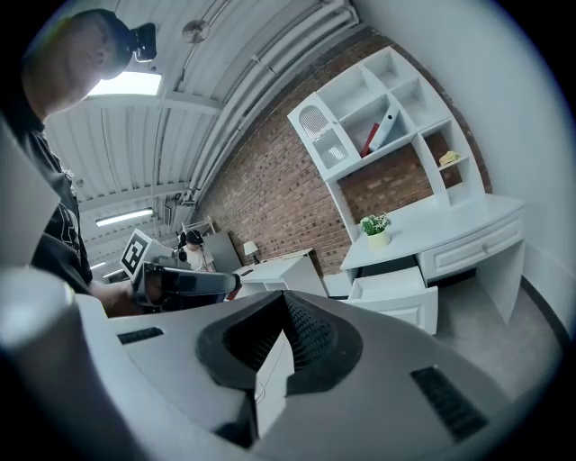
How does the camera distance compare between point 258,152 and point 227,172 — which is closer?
point 258,152

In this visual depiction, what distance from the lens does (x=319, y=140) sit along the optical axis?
0.891 m

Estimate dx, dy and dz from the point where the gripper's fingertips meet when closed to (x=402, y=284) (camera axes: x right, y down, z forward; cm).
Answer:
(58.3, 23.9, 40.0)

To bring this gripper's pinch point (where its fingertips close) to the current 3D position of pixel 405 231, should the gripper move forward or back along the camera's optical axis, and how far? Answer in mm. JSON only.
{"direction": "forward", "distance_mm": 537}

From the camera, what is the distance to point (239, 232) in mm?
2357

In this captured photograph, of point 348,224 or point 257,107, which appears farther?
point 257,107

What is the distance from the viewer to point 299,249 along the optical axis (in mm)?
1673

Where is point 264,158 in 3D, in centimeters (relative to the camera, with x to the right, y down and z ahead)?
(-26.6, -85.4, 163.0)

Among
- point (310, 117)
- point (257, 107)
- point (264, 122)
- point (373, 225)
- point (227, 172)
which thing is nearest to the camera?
point (373, 225)

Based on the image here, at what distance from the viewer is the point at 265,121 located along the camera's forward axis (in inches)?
57.57

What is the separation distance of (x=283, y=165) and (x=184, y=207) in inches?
118.91

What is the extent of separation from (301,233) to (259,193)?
0.799 metres

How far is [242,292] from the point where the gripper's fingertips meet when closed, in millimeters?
1841

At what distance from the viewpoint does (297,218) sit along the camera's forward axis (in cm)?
157.5

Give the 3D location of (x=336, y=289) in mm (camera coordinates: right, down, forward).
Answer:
(605, 759, 1454)

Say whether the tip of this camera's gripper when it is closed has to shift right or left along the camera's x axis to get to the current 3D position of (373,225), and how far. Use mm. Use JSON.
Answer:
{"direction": "right", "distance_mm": 498}

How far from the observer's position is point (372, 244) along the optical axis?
694mm

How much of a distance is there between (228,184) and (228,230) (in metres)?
0.924

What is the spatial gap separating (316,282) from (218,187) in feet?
7.805

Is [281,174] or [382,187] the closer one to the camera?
[382,187]

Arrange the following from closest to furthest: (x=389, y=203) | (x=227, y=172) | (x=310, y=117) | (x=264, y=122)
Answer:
(x=310, y=117) → (x=389, y=203) → (x=264, y=122) → (x=227, y=172)

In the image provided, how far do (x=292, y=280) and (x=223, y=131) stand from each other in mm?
2067

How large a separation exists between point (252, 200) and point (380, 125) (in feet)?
5.639

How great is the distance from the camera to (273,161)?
61.48 inches

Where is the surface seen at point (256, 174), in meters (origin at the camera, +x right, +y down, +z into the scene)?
(-0.381, -0.698, 1.766)

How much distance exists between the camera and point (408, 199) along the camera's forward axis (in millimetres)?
872

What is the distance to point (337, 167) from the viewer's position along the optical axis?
0.874 m
